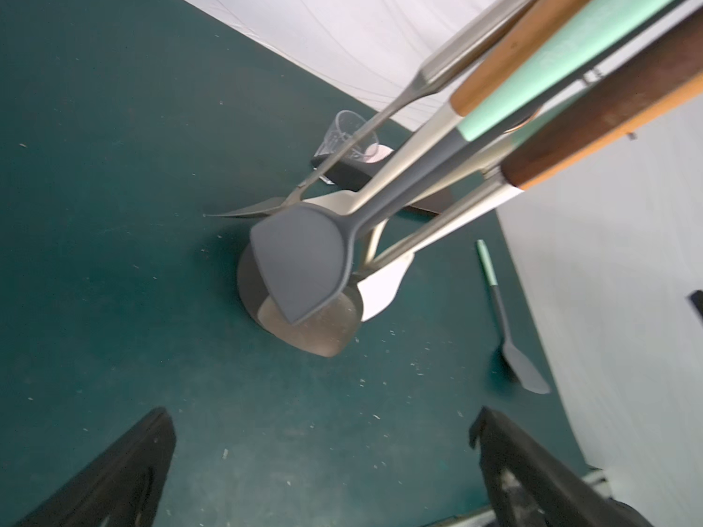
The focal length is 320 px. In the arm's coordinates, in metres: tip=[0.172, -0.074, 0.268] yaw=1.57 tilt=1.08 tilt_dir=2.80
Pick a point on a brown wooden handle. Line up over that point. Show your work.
Brown wooden handle: pixel (691, 48)
Spot straight below the gripper: (173, 435)
Offset right in the picture ~ 0.091 m
Offset up in the picture ~ 0.113 m
Picture right, in the arm's axes = (cos(yaw), sin(yaw)) = (cos(1.57), sin(1.57)) = (0.001, 1.000)
Picture up, in the arm's axes = (-sin(yaw), cos(yaw)) = (-1.000, 0.001)
Move = offset right * picture right + offset up * picture up = 0.091 * (0.001, 1.000) + 0.113 * (-1.000, 0.001) = (-0.113, 0.091) m
Target = tip + move = (0.172, -0.074) + (-0.113, 0.091) = (0.059, 0.017) m
Length of the move = sqrt((-0.113)**2 + 0.091**2) = 0.145 m
Lined up before the move (within 0.02 m)? 0.145 >= 0.02, so no
